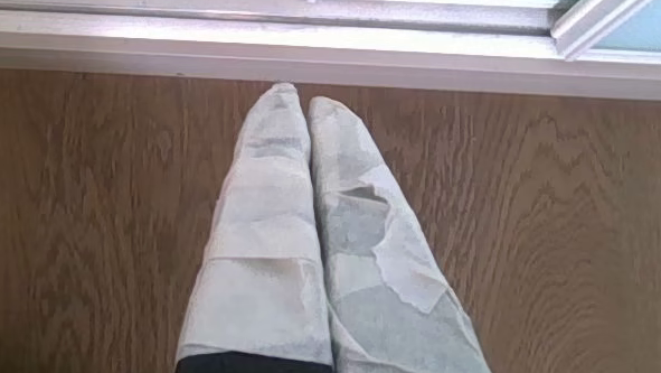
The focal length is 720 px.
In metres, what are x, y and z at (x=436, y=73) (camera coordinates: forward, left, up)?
(0.668, -0.094, 0.103)

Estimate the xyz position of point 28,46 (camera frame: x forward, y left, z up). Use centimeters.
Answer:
(61.1, 27.0, 12.5)

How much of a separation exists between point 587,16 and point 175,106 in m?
0.360

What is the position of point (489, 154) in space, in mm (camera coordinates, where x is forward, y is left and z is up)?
(697, -145, 31)

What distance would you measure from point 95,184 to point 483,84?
373 mm

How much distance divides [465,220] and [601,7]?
0.222 m

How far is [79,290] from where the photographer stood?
0.633 metres

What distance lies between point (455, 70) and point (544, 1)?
0.303ft

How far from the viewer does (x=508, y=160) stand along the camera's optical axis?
698 mm

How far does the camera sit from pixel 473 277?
2.229 ft

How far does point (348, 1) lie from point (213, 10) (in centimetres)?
11.7

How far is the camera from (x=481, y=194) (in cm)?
69.1

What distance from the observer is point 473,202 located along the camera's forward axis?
2.260 ft

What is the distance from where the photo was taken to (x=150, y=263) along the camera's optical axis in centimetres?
64.5

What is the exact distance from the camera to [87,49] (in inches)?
24.31

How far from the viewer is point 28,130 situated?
64.7 centimetres

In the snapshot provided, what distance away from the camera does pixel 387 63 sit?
65.5 centimetres

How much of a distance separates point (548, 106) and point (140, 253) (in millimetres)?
407
